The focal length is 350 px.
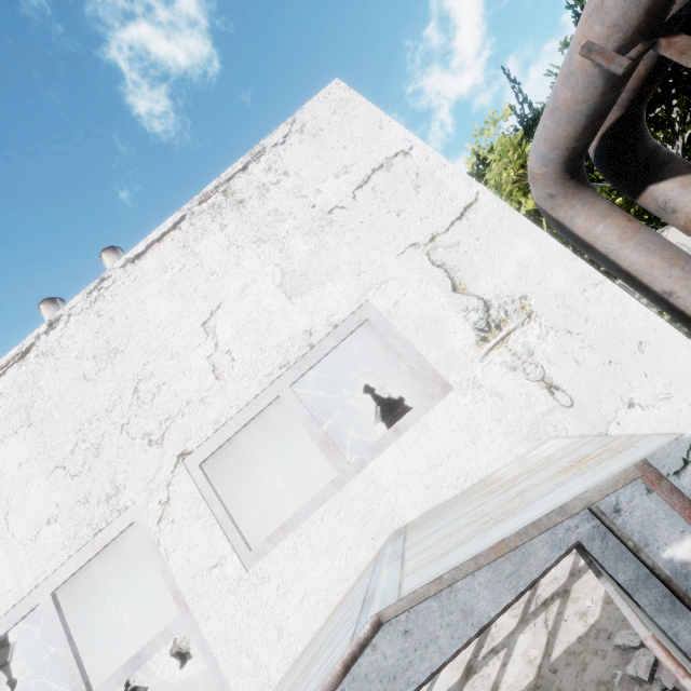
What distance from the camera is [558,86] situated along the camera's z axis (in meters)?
3.23

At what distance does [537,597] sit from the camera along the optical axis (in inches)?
264

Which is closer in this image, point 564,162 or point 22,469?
point 564,162

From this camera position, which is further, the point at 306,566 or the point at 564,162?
the point at 564,162

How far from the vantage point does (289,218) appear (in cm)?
433

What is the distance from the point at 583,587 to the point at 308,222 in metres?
7.54

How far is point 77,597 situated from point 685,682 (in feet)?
50.5

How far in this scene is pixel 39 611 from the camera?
9.80 meters

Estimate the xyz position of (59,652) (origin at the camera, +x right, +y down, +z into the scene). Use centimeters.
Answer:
(-290, 312, 351)

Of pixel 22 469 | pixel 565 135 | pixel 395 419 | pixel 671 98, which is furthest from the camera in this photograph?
pixel 395 419

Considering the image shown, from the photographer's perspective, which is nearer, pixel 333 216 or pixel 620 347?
pixel 620 347

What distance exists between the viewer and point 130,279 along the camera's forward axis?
456 cm

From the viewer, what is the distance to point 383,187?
4.19 meters

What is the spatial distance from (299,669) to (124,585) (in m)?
16.4

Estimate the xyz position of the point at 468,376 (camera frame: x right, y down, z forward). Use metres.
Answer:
(1.22, 0.31, 3.43)

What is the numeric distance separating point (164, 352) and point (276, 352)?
144 centimetres

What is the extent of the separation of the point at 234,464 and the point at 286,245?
31.6ft

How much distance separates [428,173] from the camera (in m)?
4.12

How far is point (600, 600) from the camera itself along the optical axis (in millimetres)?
5484

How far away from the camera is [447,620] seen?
9.64 feet

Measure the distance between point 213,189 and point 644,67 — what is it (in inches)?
195

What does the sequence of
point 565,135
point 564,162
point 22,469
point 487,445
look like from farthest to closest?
point 22,469 → point 564,162 → point 565,135 → point 487,445

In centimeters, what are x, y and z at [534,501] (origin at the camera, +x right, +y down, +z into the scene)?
(102, 84, 187)
